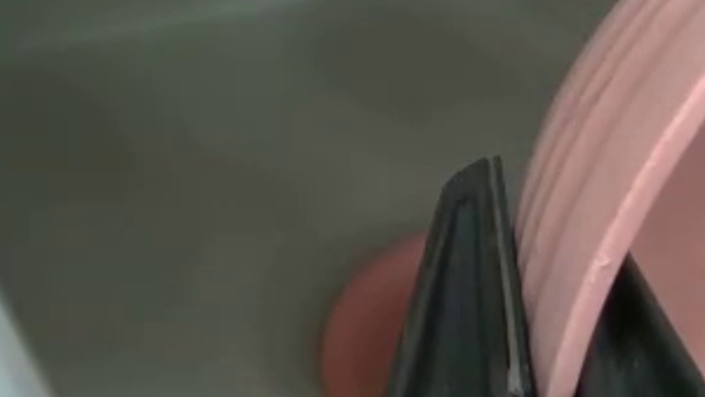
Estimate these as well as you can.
Question: Distance of the spot at pixel <43, 276> from the lens in m?
Answer: 0.388m

Question: From the camera, how far is the spot at pixel <198, 146> in m?
Answer: 0.463m

Question: Is it the spot at pixel <323, 238> or the spot at pixel <151, 78> that's closer to the camera?
Answer: the spot at pixel <323, 238>

Question: How far off is the spot at pixel <240, 158> from whoever took this picture in m?
Answer: 0.458m

Question: what is distance of the spot at pixel <78, 212> to the camera
(Unit: m)
Answer: 0.423m

Question: Is the spot at pixel <257, 88> less than 1m from the camera?
Answer: yes

